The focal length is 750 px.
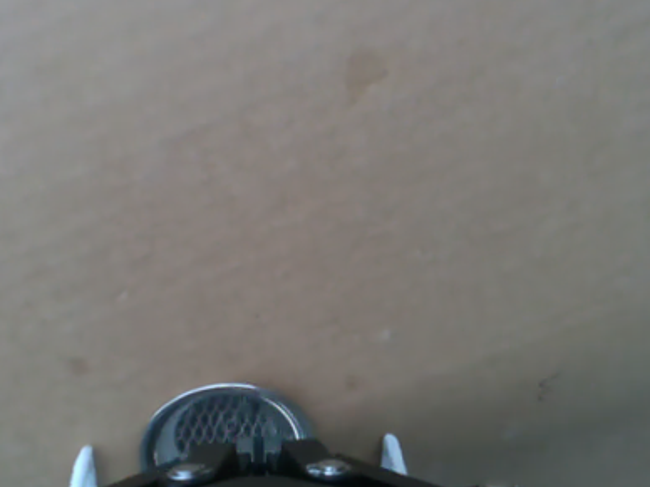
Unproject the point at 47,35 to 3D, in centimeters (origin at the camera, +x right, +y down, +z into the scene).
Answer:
(-7.3, -5.5, 19.6)

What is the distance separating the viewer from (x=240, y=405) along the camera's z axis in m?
0.26

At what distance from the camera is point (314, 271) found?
0.24 meters

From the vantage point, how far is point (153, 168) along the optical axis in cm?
21.8

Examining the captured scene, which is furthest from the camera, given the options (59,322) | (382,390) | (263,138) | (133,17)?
(382,390)

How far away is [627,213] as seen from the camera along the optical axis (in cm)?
24.9

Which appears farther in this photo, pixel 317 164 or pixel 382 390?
pixel 382 390

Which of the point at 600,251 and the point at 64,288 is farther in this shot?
the point at 600,251

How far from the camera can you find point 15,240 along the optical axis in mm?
224

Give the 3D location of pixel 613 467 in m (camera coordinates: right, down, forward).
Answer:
(0.112, 0.088, 0.305)

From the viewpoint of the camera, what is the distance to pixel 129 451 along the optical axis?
269 mm

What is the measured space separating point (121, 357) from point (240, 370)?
0.04 m

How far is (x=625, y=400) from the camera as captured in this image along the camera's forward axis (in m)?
0.29

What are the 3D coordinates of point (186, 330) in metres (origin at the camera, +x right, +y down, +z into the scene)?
(-0.046, 0.029, 0.247)

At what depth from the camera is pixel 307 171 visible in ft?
0.74

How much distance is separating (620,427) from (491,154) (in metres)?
0.13

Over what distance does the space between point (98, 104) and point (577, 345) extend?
7.11 inches

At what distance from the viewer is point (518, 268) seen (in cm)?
25.3

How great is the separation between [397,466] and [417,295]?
6.4 centimetres

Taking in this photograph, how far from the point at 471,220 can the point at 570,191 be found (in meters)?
0.03

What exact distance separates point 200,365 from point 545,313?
0.12 metres

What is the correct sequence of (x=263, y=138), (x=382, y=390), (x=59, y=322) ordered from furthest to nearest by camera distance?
(x=382, y=390), (x=59, y=322), (x=263, y=138)

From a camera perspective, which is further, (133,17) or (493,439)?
(493,439)
